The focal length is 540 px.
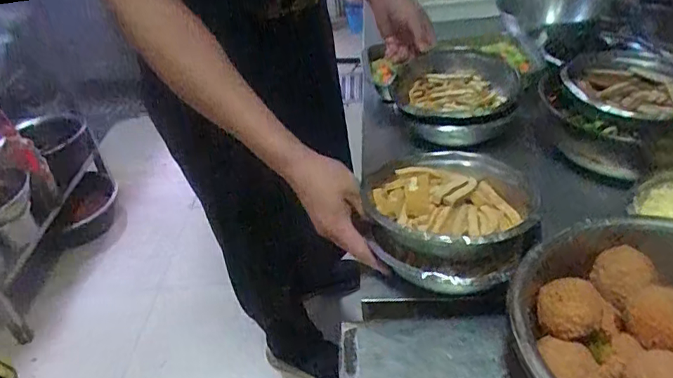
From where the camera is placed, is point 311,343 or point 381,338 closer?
point 381,338

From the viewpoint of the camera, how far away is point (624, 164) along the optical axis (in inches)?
28.13

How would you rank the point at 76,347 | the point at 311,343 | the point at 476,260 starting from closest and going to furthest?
the point at 476,260 < the point at 311,343 < the point at 76,347

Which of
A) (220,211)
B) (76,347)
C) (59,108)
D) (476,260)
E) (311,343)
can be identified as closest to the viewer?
(476,260)

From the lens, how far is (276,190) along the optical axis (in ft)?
3.51

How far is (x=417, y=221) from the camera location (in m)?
0.60

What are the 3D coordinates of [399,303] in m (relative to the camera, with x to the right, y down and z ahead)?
(0.074, 0.135, 0.632)

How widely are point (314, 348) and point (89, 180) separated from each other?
3.020ft

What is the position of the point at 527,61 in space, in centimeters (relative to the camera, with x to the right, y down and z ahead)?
(38.3, -25.6, 107.9)

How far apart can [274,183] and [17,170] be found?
1.00 metres

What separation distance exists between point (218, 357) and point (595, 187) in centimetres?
111.1

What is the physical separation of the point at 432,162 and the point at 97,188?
1361mm

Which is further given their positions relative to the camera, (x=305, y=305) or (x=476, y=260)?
(x=305, y=305)

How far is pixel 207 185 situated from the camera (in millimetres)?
1080

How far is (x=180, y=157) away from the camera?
0.95m

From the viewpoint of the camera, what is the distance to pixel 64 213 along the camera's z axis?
5.827 feet

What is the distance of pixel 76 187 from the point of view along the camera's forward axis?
68.12 inches

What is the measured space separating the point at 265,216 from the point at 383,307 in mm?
583

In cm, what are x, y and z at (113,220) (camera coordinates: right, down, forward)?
(-74.1, 10.6, 178.4)

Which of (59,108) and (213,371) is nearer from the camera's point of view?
(213,371)

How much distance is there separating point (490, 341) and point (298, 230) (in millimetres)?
705

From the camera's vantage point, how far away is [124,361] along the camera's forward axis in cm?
172.3

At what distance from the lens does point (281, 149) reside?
24.97 inches
